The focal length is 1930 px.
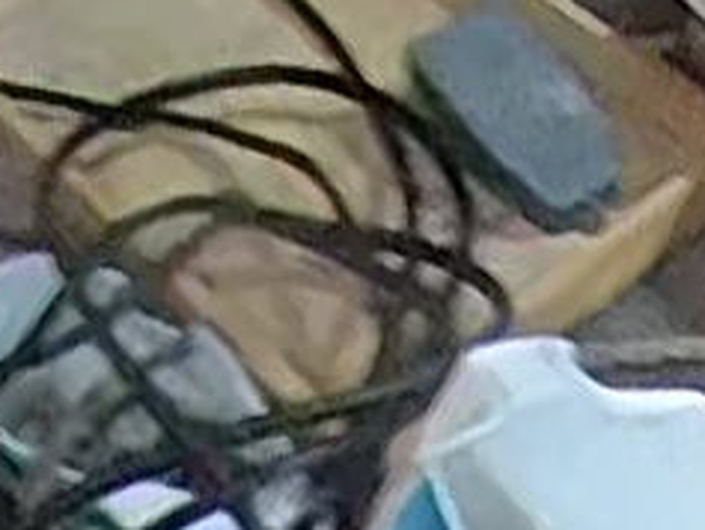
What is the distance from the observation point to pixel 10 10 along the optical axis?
3.345 ft

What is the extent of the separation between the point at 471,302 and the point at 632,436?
19.2 centimetres

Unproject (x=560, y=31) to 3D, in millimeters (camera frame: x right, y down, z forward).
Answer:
(104, -116, 958)

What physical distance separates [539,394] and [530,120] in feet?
0.740

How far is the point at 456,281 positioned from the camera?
2.820ft

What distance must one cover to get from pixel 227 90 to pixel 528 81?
162 mm

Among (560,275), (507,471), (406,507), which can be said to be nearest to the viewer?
(406,507)

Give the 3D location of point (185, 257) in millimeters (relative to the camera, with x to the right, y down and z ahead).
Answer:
(-73, -3, 860)

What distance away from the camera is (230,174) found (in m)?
0.920

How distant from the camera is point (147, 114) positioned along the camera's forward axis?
962 mm

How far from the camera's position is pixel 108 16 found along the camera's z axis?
40.00 inches

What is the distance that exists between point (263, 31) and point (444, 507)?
433 mm

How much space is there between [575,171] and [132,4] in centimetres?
27.0

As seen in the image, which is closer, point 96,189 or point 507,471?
point 507,471

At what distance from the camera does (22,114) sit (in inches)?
37.29

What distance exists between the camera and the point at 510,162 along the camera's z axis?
0.900 m

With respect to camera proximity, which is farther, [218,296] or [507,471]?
[218,296]

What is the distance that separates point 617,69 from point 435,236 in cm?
12.8

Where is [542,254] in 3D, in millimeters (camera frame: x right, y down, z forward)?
(89, -5, 899)

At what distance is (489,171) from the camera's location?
911 mm

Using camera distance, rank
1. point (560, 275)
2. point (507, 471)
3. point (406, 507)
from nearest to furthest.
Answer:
point (406, 507) < point (507, 471) < point (560, 275)

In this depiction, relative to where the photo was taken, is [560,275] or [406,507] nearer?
[406,507]

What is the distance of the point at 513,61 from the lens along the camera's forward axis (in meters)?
0.885
